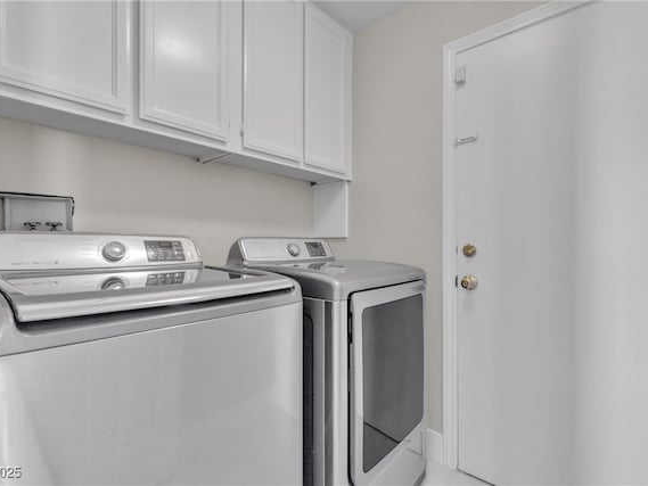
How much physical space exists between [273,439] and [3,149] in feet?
4.74

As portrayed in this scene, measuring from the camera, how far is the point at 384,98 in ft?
7.17

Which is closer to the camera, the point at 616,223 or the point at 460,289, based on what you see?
the point at 616,223

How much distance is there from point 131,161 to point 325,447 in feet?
4.84

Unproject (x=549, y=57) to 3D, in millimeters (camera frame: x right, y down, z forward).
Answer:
(1012, -834, 1578)

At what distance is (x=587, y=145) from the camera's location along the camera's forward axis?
1.48 meters

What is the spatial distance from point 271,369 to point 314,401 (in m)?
0.31

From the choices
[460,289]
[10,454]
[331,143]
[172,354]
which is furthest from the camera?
[331,143]

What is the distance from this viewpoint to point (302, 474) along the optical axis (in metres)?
1.14

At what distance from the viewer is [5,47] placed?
1.06 metres

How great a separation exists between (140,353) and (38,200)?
105 centimetres

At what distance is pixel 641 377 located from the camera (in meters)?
1.36

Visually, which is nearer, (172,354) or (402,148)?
(172,354)

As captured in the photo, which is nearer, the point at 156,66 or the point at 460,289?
the point at 156,66

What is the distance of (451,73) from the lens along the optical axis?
189 cm

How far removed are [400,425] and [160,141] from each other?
1.64m

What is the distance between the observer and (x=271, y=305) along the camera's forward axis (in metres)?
1.02

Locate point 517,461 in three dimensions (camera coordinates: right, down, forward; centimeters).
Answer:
(91, 103, 165)

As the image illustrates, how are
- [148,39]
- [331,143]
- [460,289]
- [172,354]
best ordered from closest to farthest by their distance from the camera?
[172,354], [148,39], [460,289], [331,143]

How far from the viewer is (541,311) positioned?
5.21 ft

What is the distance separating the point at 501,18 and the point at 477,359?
66.9 inches

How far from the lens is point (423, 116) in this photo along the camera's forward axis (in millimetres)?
2009

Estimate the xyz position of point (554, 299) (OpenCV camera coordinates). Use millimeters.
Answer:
(1017, 252, 1554)
